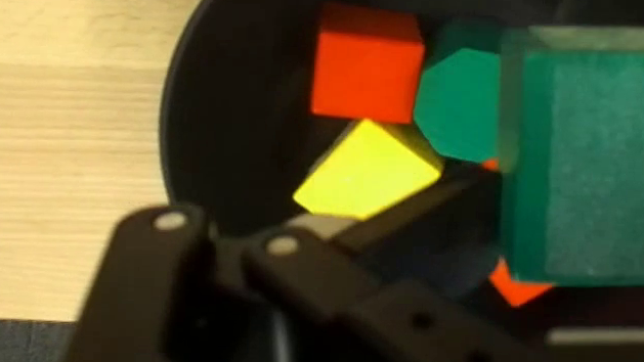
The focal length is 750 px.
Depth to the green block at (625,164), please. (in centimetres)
12.1 cm
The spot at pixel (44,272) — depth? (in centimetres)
35.0 cm
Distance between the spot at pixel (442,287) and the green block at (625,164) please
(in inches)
1.7 in
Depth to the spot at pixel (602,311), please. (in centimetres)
25.3 cm
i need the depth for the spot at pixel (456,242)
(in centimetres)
11.2 cm
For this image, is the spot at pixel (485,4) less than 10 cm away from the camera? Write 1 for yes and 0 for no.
0
